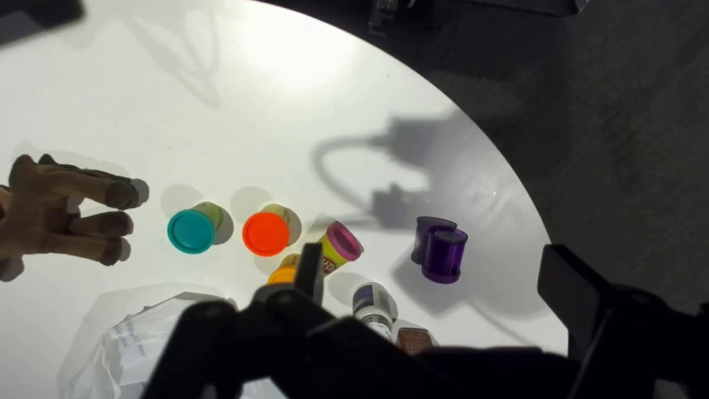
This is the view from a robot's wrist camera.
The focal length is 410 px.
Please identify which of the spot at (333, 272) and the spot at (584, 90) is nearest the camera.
Pretty sure it's the spot at (333, 272).

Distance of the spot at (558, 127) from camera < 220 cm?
yes

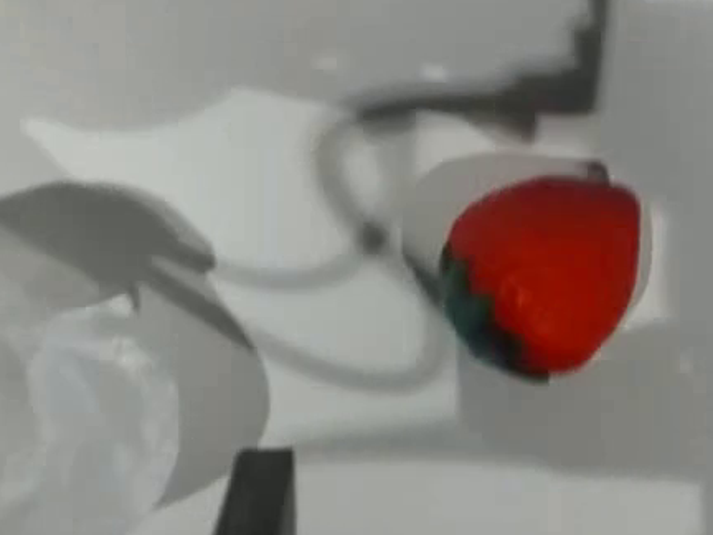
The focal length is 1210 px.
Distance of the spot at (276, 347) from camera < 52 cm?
yes

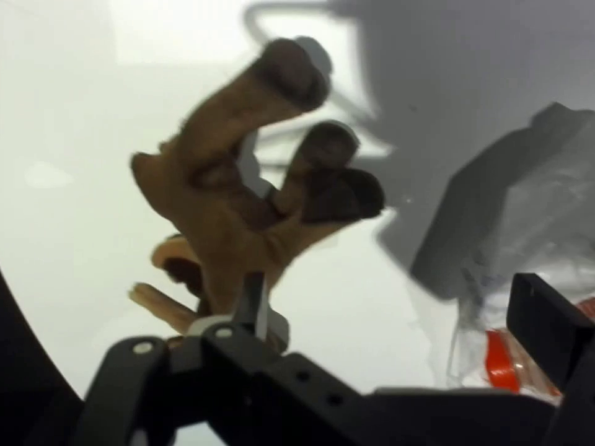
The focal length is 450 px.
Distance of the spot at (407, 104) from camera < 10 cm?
no

